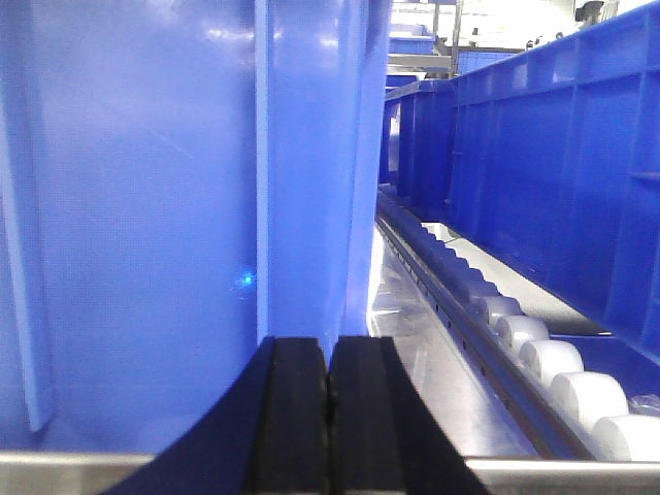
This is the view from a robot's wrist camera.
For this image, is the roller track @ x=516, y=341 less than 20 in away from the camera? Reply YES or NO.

YES

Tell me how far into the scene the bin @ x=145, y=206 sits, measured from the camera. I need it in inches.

Close to 7 in.

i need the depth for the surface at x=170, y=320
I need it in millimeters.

192 mm.

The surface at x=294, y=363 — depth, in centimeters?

The camera is 10 cm from the surface at x=294, y=363.

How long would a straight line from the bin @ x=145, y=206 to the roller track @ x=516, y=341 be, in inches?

About 10 in apart.

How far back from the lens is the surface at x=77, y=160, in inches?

The camera is 7 in from the surface at x=77, y=160.

